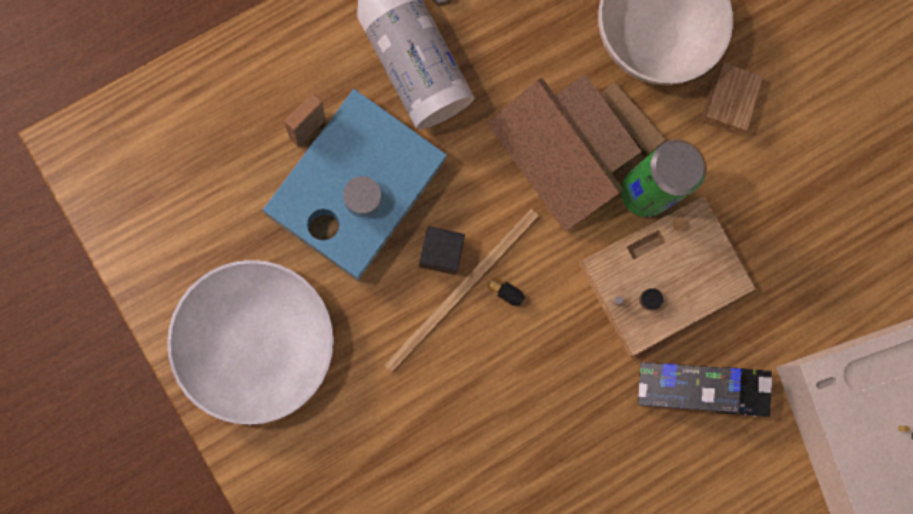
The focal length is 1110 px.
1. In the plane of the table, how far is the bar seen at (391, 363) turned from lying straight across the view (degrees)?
47 degrees.
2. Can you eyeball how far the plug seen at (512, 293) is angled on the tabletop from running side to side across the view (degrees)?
32 degrees.
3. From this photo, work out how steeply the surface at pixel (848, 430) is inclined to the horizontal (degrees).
0 degrees.
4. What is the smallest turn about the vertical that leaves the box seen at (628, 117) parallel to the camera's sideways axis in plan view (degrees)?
49 degrees.
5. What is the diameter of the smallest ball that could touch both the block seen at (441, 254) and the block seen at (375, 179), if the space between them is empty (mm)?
26 millimeters.
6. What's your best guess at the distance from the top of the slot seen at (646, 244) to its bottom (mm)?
16 millimeters.
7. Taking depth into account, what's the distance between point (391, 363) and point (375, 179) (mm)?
184 millimeters.
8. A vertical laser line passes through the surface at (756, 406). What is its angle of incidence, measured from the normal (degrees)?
0 degrees.
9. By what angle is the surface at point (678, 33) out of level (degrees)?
7 degrees.
